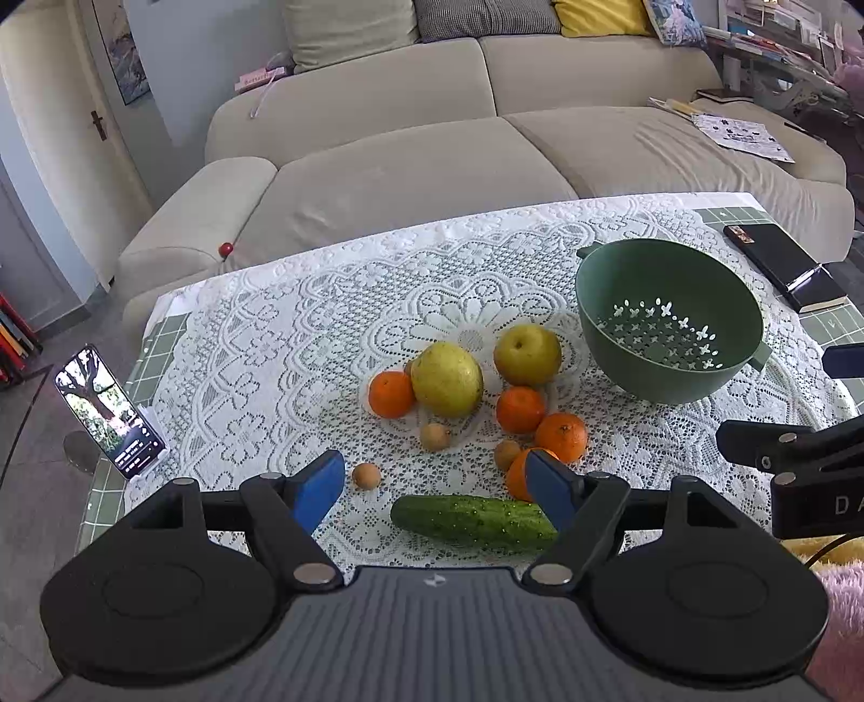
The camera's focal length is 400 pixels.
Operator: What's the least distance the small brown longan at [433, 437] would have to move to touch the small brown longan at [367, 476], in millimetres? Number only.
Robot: 43
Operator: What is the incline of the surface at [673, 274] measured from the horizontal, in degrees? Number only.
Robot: 75
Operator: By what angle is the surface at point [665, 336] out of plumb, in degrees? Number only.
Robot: 90
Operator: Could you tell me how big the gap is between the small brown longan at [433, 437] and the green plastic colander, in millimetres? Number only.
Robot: 136
